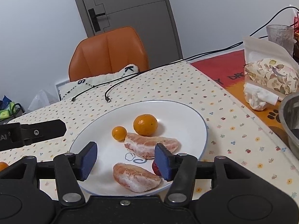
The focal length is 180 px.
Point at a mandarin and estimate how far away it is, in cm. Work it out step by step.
Location: (145, 125)
Endpoints: (133, 125), (158, 125)
Apparent span = 158 - 133 = 25 px
True span ≈ 4.0 cm
Depth = focal length * true span / apparent span = 180 * 4.0 / 25 = 28.8 cm
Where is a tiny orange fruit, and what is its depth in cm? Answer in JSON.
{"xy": [119, 133], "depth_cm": 30.0}
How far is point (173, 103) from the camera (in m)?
0.30
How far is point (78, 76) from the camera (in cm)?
100.7
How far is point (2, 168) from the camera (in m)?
0.28
